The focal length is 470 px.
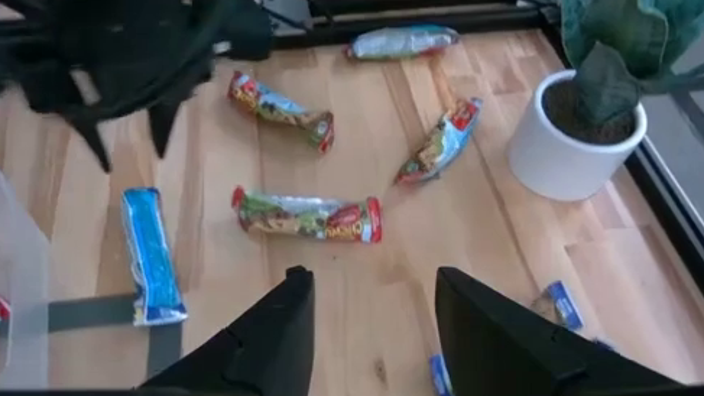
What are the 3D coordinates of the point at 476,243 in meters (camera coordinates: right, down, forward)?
(0.107, 0.040, 0.411)

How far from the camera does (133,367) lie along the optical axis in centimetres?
33.8

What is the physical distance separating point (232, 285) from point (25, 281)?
0.153 meters

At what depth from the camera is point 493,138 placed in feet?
1.574

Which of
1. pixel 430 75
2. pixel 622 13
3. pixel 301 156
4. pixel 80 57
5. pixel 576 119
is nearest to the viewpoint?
pixel 80 57

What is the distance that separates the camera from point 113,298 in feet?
1.206

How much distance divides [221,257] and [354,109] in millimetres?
209

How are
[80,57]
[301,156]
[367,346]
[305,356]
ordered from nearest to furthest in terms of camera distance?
[305,356]
[80,57]
[367,346]
[301,156]

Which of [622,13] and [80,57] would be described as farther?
[622,13]

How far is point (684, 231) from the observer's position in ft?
1.337

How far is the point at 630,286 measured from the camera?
0.393m

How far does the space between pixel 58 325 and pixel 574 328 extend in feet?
1.309

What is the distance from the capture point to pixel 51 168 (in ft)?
1.434

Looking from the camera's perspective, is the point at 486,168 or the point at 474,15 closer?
the point at 486,168

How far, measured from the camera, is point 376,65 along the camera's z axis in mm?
533

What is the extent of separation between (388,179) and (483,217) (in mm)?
93

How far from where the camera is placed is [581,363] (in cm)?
6.4

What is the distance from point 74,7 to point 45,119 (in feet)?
0.994

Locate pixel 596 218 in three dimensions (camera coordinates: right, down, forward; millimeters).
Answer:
(221, 19, 431)

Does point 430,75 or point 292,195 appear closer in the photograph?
point 292,195

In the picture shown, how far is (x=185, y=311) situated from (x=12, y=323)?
113 millimetres

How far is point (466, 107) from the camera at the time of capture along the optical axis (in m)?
0.470

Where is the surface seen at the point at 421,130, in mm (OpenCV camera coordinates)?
(70, -68, 481)
